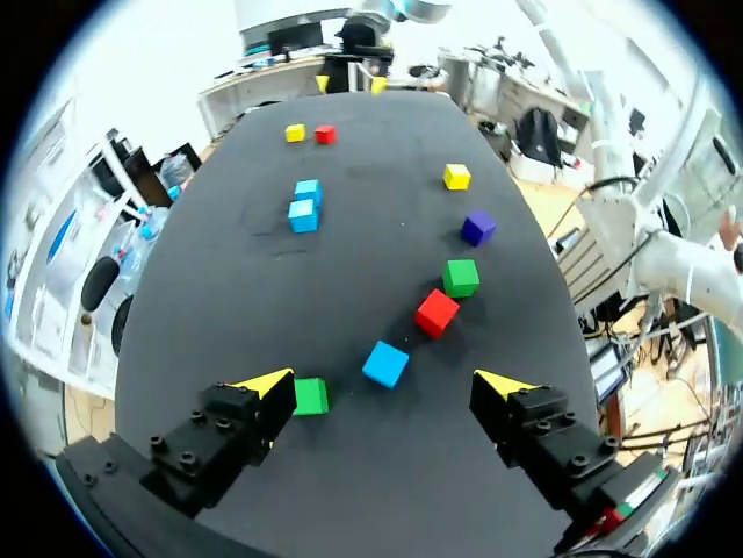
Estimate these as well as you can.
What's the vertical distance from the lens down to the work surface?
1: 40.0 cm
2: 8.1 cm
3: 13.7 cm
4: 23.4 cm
4
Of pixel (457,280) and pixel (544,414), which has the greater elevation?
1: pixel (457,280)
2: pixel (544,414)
2
